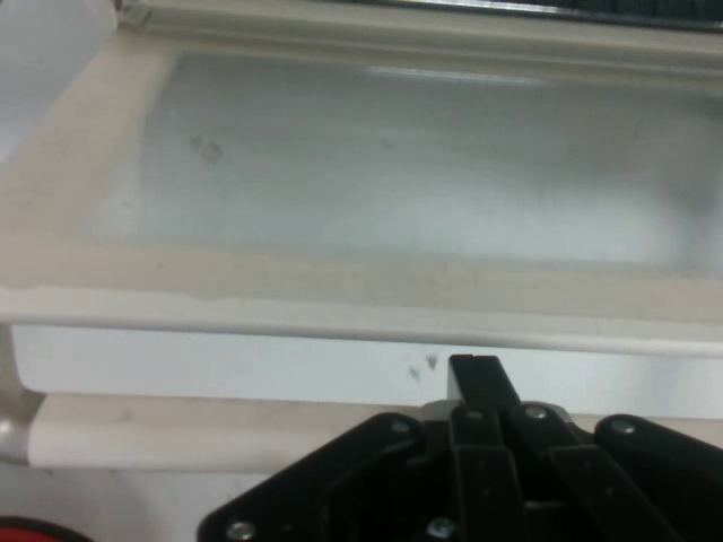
(1) Could you tell me how far apart point column 11, row 115 and point column 548, row 454 really are, in centimetres?
Solution: 37.0 cm
(2) Point column 482, row 378 — depth, in centimetres?
Solution: 15.8 cm
(3) Between point column 121, row 484 and point column 482, row 378, how far is it, in centimetres?
Solution: 23.8 cm
(4) Judging from the image, how far is point column 365, row 474 from point column 493, row 368, in centimetres?
Solution: 5.5 cm
(5) Does the camera see point column 121, row 484 from a shorter distance than point column 365, row 474? (Y/N)
Solution: N
(6) farther from camera: point column 493, row 368 than point column 250, row 372? (Y/N)
Solution: N
(7) What's the z-distance of point column 11, row 115 from the camera, in centimetres?
Solution: 38.4 cm
(8) Find the depth of point column 548, row 454. Give it in centimetres.
Solution: 11.7 cm
